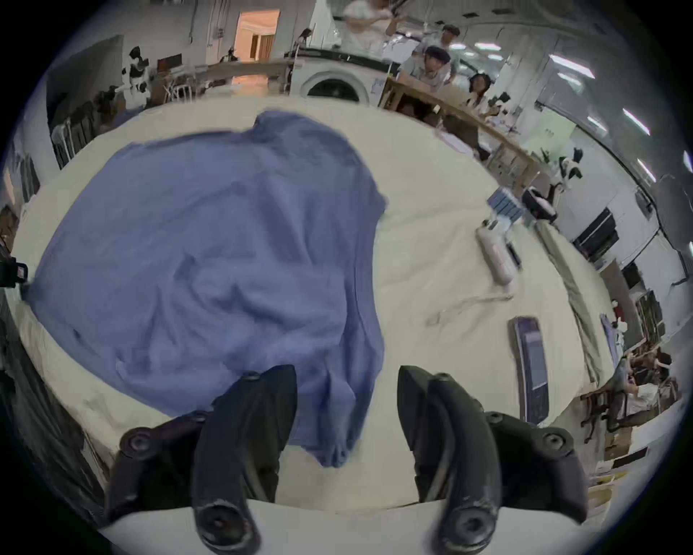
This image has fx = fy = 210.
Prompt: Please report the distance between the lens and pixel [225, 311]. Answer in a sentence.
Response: Its depth is about 0.151 m.

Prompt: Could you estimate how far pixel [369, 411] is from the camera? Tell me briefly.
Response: Somewhere near 0.146 m.

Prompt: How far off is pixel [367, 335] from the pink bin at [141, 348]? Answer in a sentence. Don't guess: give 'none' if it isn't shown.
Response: none

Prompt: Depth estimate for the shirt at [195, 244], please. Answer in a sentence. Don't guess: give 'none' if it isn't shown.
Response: The shirt at [195, 244] sits about 0.173 m away.

